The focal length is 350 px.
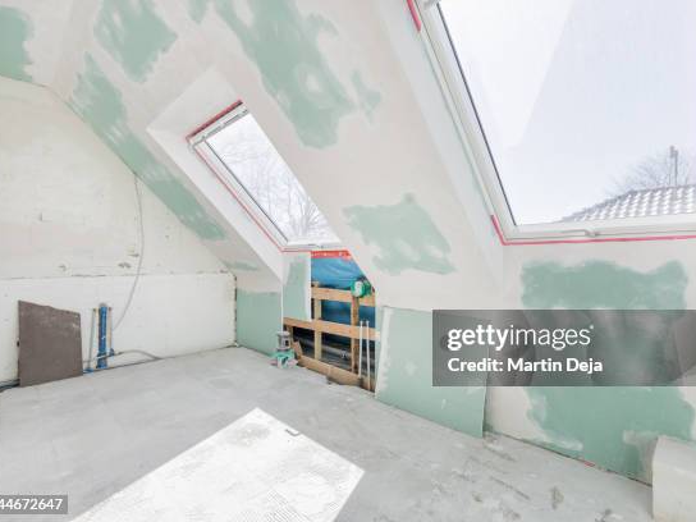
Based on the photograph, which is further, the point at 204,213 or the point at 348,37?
the point at 204,213

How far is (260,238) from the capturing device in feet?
11.7

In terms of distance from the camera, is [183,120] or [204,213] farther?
[204,213]

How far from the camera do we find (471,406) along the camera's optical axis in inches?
85.2

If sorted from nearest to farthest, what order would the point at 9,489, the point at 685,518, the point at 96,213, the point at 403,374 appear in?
the point at 685,518
the point at 9,489
the point at 403,374
the point at 96,213

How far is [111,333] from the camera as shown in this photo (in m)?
3.53

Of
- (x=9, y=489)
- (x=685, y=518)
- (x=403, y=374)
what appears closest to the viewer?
(x=685, y=518)

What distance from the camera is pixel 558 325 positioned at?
1.92 m

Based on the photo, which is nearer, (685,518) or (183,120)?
(685,518)

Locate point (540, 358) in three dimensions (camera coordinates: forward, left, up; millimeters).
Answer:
(2008, -1117, -567)

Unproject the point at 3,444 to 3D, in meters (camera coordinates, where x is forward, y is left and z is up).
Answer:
(2.10, 1.96, -1.05)

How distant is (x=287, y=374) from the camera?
3.29 meters

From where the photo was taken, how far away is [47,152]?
3.21 meters

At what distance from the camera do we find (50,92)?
3.23 m

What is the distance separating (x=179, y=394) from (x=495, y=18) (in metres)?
3.13

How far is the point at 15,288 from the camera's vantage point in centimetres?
308

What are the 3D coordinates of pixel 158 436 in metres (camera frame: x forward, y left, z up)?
(2.18, 1.13, -1.05)

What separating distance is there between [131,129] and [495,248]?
298 centimetres

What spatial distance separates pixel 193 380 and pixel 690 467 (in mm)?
3266

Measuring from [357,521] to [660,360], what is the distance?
5.17 ft

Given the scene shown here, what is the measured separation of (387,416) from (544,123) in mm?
1971

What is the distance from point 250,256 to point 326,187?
1844 millimetres

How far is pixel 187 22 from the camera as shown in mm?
1781
